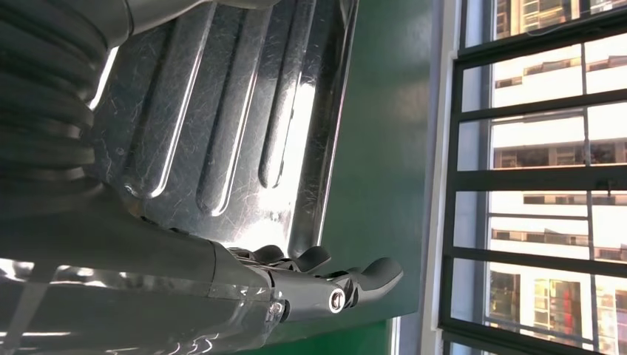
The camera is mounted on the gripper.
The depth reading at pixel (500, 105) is 2.96 metres.
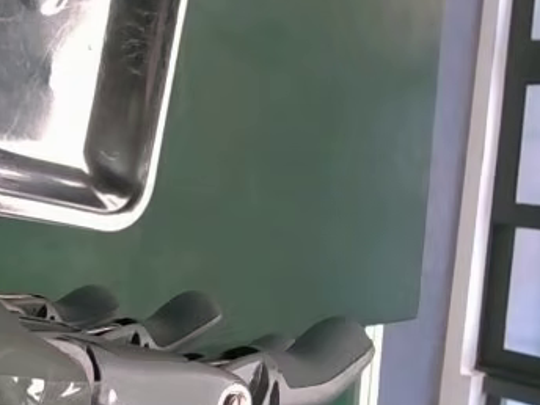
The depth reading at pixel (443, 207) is 2.80 metres.
